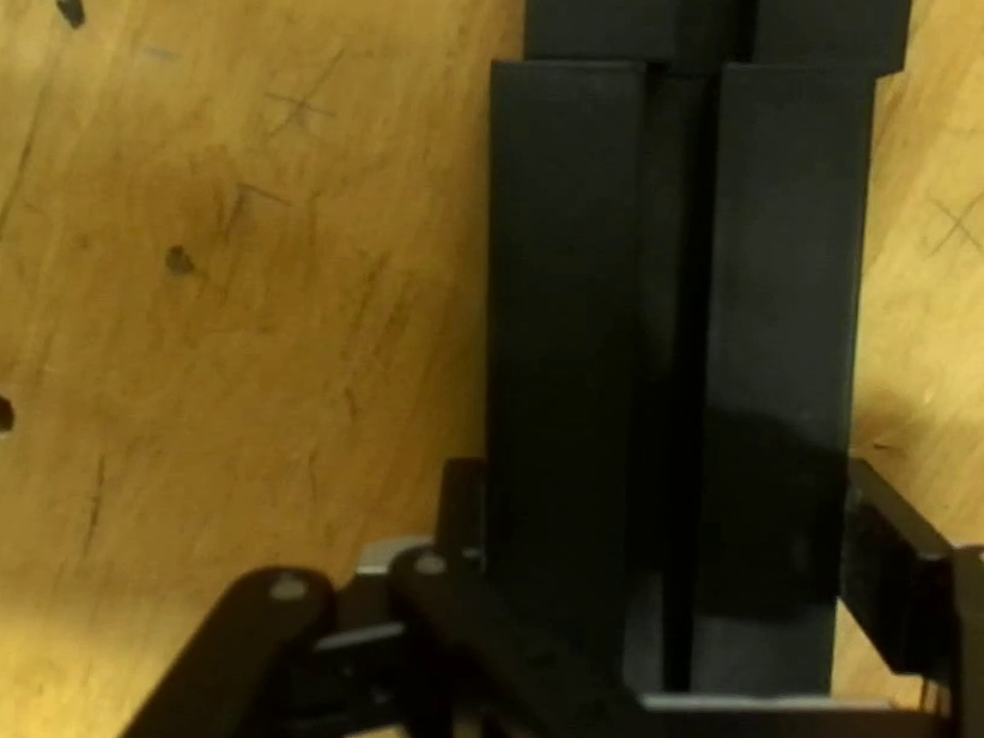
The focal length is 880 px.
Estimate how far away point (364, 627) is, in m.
0.114
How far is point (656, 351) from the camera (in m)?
0.157
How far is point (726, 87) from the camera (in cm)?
14.2
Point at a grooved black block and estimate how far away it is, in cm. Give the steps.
Position in the image: (796, 111)
Endpoints: (706, 377), (852, 384)
Apparent span = √((852 - 706)² + (384 - 377)²) = 146 px
Actual span ≈ 2.5 cm
Depth = focal length × actual span / apparent span = 880 × 2.5 / 146 = 15.1 cm
